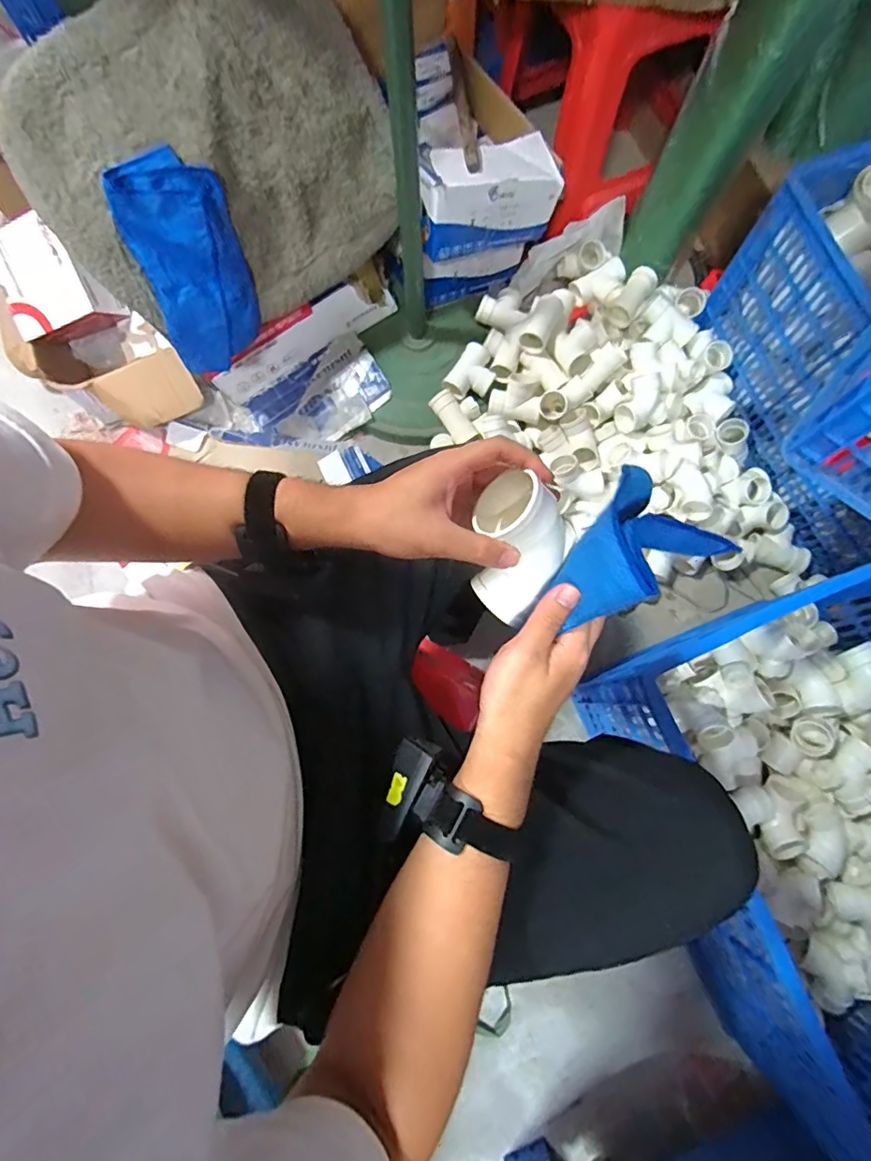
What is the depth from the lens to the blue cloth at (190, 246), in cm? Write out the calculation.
Edge pixels: (144, 152), (231, 365)
True size across the line of sight ≈ 37.9 cm
Size in pixels = √((231 - 144)² + (365 - 152)²) = 230 px
Focal length ≈ 530 px
Distance from the camera = focal length × true size / size in pixels = 530 × 37.9 / 230 = 87.3 cm
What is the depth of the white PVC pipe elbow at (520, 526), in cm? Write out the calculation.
Edge pixels: (519, 469), (515, 627)
True size across the line of sight ≈ 11.2 cm
Size in pixels = √((519 - 515)² + (627 - 469)²) = 158 px
Distance from the camera = focal length × true size / size in pixels = 530 × 11.2 / 158 = 37.6 cm
